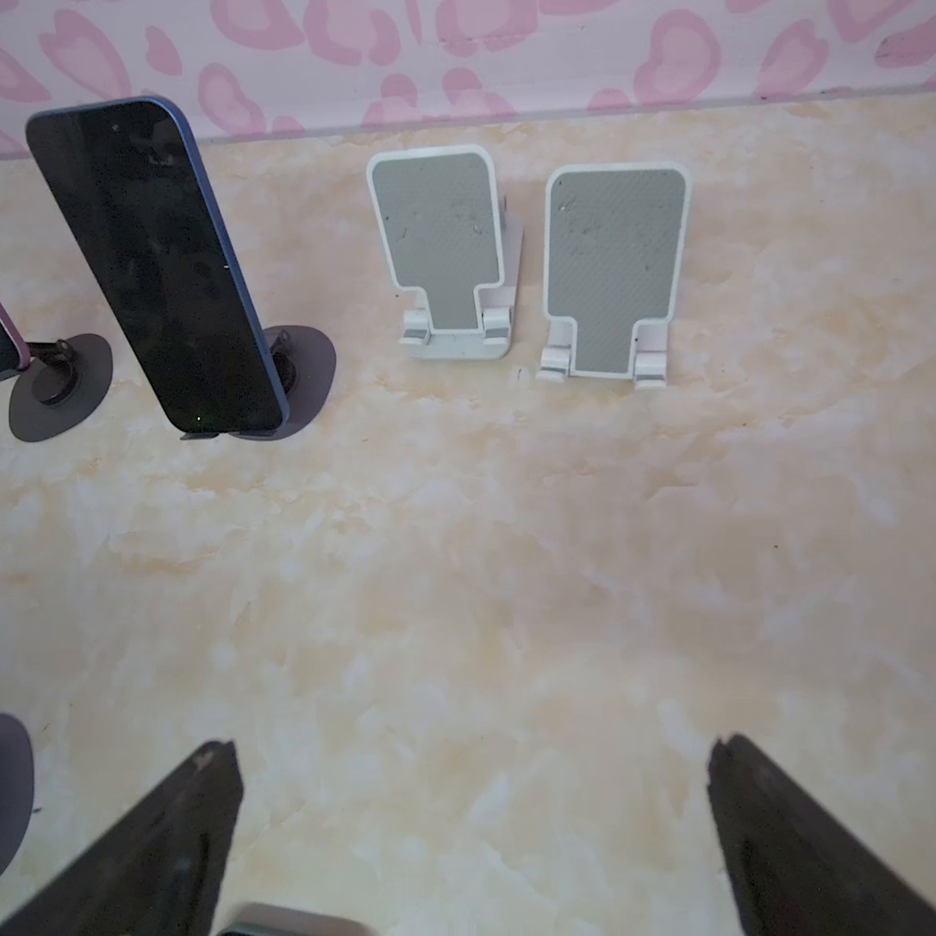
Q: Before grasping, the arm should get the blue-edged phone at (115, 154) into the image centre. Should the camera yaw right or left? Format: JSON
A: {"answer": "left"}
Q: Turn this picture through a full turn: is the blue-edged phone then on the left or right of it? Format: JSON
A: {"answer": "left"}
